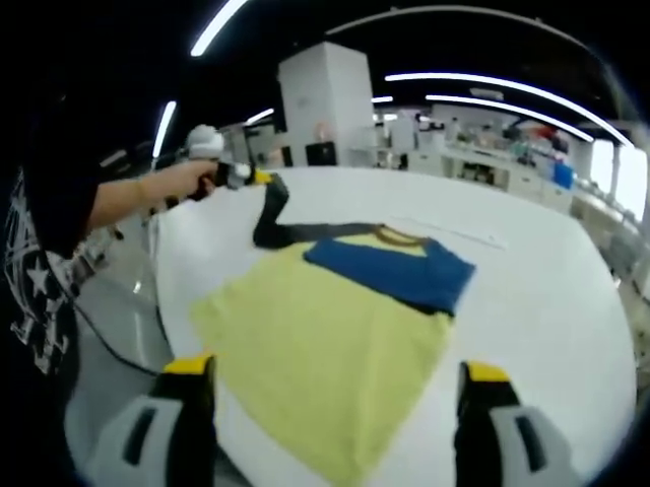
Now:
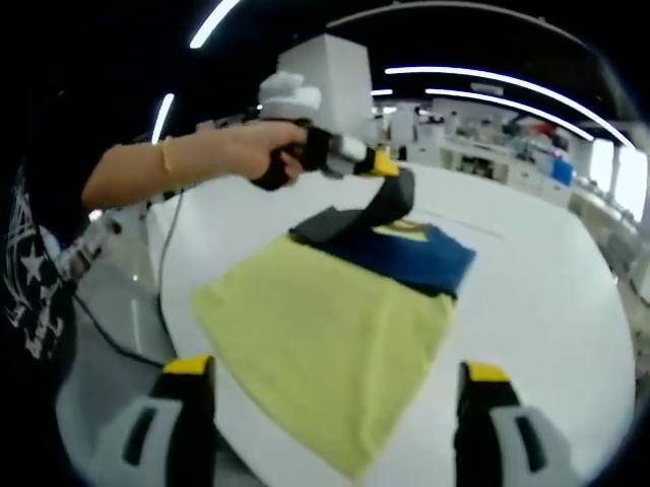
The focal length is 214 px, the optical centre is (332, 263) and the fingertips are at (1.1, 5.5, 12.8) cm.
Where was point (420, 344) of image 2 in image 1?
[416, 362]
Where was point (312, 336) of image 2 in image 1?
[307, 353]
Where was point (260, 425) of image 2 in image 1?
[256, 438]
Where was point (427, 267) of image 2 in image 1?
[424, 283]
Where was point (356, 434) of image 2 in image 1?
[350, 449]
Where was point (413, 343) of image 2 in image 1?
[409, 361]
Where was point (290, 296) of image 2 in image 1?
[287, 313]
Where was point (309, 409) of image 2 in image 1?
[303, 424]
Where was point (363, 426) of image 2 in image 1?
[356, 442]
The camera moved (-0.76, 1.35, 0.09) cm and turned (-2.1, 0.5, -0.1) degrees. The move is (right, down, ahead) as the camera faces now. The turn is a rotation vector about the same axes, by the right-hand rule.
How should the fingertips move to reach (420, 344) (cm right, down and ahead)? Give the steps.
Same point in image 1: (416, 362)
Lens distortion: too large to triangulate
Depth by eye ≈ 21.7 cm
Right of the camera ≈ 10.1 cm
Down from the camera ≈ 9.3 cm
Offset = (right, down, depth) - fingertips = (10.1, 9.3, 21.7) - (1.1, 5.5, 12.8) = (9.0, 3.8, 8.9) cm
Is that point where the fingertips would close? no
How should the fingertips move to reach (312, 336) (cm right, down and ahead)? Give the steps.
Same point in image 1: (307, 353)
Lens distortion: small
Without the rotation = (307, 353) rotated by (2.1, -0.5, 0.1) degrees = (305, 344)
Shift in y = 344 - 336 = 8 px, too small to triangulate
Depth by eye ≈ 24.8 cm
Right of the camera ≈ -2.4 cm
Down from the camera ≈ 8.9 cm
Offset = (right, down, depth) - fingertips = (-2.4, 8.9, 24.8) - (1.1, 5.5, 12.8) = (-3.5, 3.4, 12.0) cm
Is that point where the fingertips would close? no
